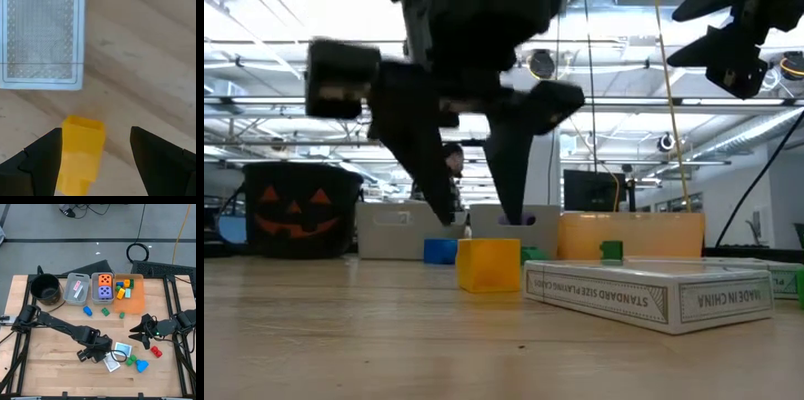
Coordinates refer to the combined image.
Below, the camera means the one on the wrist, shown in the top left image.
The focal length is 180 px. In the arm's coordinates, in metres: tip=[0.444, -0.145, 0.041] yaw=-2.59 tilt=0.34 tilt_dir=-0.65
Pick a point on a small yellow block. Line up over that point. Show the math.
Small yellow block: pixel (80, 155)
Spot straight below the gripper: (96, 128)
Error right in the image ≈ -0.011 m
Error up in the image ≈ -0.019 m
Image right, in the arm's axes = (cos(yaw), sin(yaw)) = (cos(-2.59), sin(-2.59)) = (-0.852, -0.524)
Image up, in the arm's axes = (-sin(yaw), cos(yaw)) = (0.524, -0.852)
Move = error right × image right + error up × image up = -0.011 × (-0.852, -0.524) + (-0.019) × (0.524, -0.852) = (-0.001, 0.022) m
Target = tip + move = (0.444, -0.145) + (-0.001, 0.022) = (0.443, -0.123) m
Length of the move = √((-0.001)² + 0.022²) = 0.022 m
Lined up before the move (within 0.02 m)? 0.022 ≥ 0.02, so no
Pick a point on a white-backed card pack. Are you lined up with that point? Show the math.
White-backed card pack: pixel (40, 45)
Spot straight below the gripper: (96, 128)
Error right in the image ≈ -0.042 m
Error up in the image ≈ 0.060 m
Image right, in the arm's axes = (cos(yaw), sin(yaw)) = (cos(-2.59), sin(-2.59)) = (-0.852, -0.524)
Image up, in the arm's axes = (-sin(yaw), cos(yaw)) = (0.524, -0.852)
Move = error right × image right + error up × image up = -0.042 × (-0.852, -0.524) + 0.060 × (0.524, -0.852) = (0.067, -0.029) m
Target = tip + move = (0.444, -0.145) + (0.067, -0.029) = (0.511, -0.174) m
Length of the move = √(0.067² + (-0.029)²) = 0.073 m
Lined up (within 0.02 m)? 0.073 ≥ 0.02, so no
